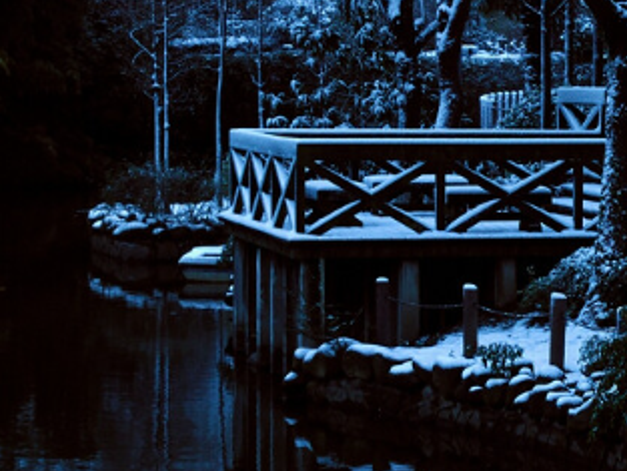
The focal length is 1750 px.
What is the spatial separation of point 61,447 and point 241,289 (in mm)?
4140

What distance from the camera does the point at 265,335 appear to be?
1715cm

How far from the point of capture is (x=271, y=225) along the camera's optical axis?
650 inches

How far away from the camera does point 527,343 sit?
1434cm

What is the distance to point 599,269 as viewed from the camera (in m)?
14.7

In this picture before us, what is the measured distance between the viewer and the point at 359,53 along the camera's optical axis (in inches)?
1202

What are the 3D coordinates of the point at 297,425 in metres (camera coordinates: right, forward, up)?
(-0.12, 15.10, -1.61)

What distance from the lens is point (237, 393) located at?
657 inches

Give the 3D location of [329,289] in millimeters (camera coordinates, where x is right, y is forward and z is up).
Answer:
(153, 16274, -495)

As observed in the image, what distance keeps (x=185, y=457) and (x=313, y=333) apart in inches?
91.2

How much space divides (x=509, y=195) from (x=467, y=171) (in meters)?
0.47

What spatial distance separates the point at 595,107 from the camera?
2172 cm

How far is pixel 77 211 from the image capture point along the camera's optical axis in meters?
35.2

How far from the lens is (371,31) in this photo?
29.8 m

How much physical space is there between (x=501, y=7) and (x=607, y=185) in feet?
71.7

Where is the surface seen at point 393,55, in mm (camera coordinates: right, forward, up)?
(1330, 29255, 3012)
